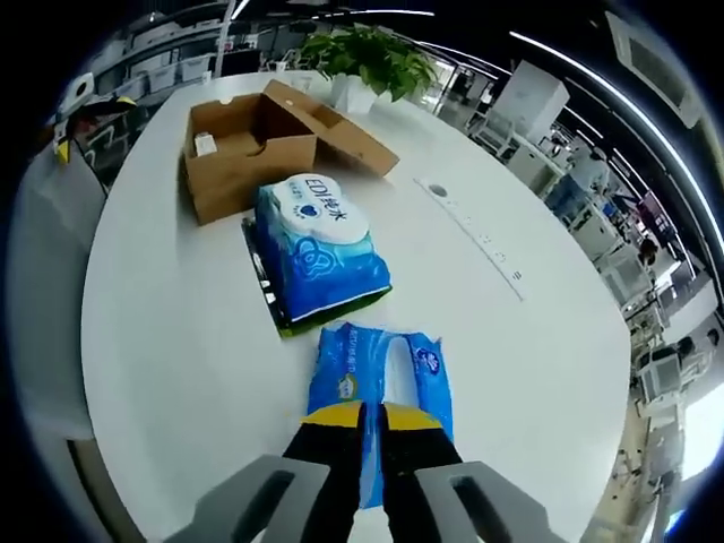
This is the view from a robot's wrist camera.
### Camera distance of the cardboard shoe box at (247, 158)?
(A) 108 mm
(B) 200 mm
(B) 200 mm

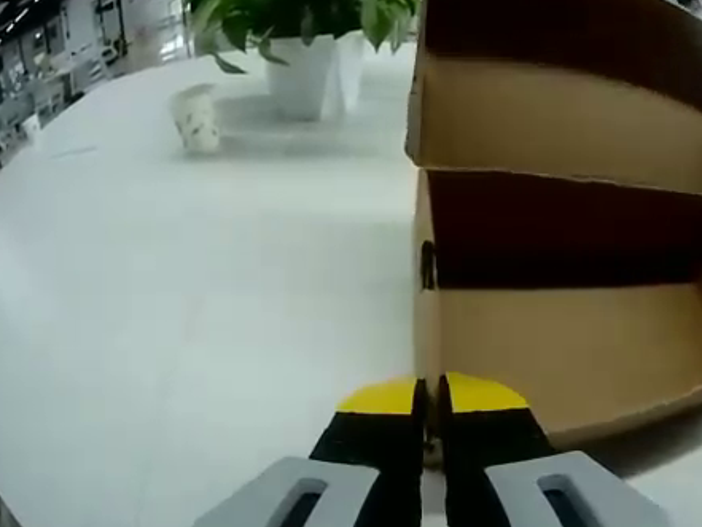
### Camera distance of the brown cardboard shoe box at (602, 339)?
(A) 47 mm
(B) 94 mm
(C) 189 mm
(C) 189 mm

